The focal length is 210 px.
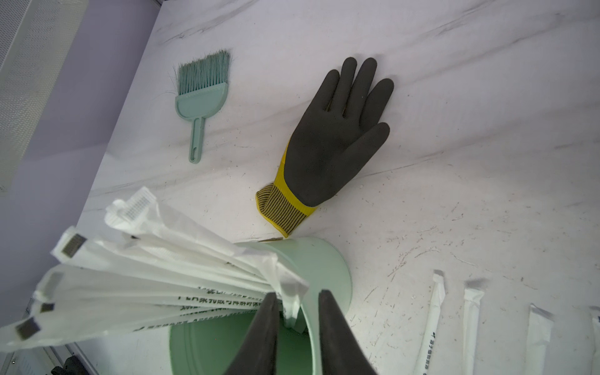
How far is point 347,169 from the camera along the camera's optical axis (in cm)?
24.7

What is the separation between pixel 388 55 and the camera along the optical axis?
0.929 feet

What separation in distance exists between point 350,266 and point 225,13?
1.584 feet

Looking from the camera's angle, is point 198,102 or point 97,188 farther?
point 97,188

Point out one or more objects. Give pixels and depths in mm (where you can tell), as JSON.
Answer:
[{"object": "storage container", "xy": [325, 260]}, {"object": "straws", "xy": [162, 286], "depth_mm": 120}]

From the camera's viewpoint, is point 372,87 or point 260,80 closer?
point 372,87

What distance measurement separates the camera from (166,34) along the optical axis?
18.72 inches

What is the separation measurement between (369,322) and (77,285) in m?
0.252

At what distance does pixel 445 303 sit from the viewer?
0.216 meters

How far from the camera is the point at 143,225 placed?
0.305 feet

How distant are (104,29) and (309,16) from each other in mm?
451

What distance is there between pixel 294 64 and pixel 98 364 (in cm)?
58.8

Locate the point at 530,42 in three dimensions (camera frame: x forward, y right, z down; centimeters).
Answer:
(22.9, 25.6, -14.3)

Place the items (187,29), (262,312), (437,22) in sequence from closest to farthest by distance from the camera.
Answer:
1. (262,312)
2. (437,22)
3. (187,29)

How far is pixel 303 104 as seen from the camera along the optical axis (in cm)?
31.7

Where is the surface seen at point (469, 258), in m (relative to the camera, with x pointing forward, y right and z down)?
(0.215, 0.177, 0.072)

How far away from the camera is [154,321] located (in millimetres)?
124

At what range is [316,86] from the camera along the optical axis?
31.4 centimetres
